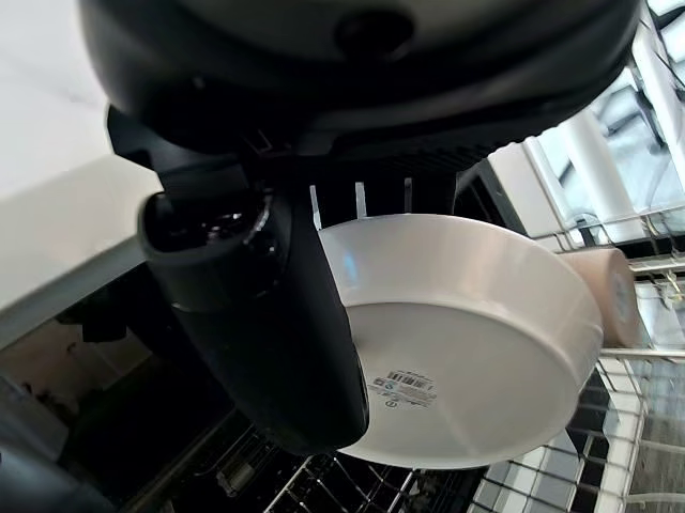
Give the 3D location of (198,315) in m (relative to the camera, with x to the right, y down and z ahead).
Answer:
(-0.027, 0.009, 0.061)

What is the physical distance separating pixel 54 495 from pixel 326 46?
0.235 m

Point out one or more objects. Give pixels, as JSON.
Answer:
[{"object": "white bowl", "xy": [471, 332]}]

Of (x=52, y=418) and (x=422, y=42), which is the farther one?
(x=52, y=418)

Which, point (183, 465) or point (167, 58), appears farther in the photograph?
point (183, 465)

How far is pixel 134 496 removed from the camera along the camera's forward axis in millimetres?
178

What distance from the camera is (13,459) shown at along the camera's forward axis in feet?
0.492

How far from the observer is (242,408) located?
0.081 metres

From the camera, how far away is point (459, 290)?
0.095 metres

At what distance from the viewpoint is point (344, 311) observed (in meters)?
0.081

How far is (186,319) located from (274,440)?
0.050 metres

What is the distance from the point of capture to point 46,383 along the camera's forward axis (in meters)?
0.161

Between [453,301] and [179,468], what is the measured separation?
0.660ft

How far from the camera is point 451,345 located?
0.104 m

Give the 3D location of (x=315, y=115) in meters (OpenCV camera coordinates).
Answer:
(-0.004, -0.023, 0.049)

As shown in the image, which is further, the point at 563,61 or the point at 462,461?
the point at 462,461

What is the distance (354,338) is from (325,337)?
0.126 feet

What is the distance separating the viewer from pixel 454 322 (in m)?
0.098
